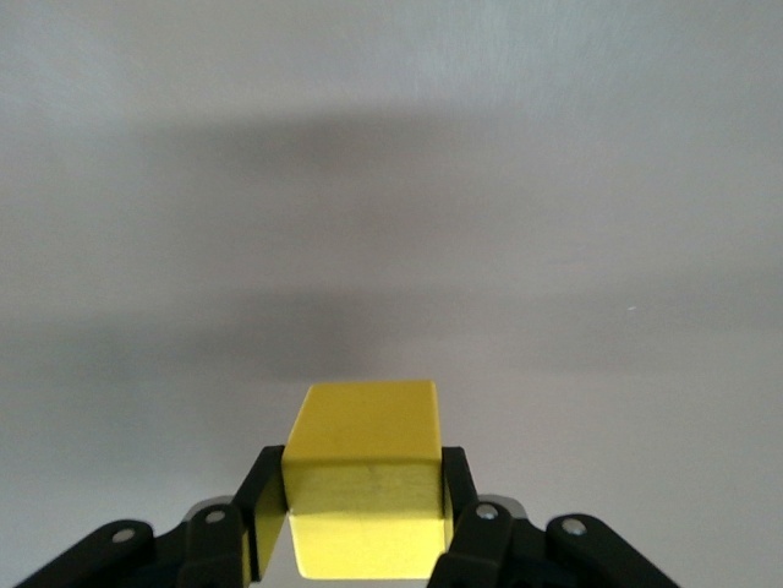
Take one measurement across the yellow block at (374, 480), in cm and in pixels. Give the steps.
True size ≈ 4.7 cm
Opposite edges: (284, 484), (441, 478)
Size in the image = √((441 − 284)² + (484 − 478)²) = 157 px
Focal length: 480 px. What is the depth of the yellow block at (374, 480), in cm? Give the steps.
Depth = focal length × true size ÷ size in the image = 480 × 4.7 ÷ 157 = 14.4 cm
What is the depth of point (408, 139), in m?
0.26
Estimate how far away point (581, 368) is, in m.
0.30
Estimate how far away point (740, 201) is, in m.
0.26
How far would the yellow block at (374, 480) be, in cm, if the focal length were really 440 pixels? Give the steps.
Depth = focal length × true size ÷ size in the image = 440 × 4.7 ÷ 157 = 13.2 cm
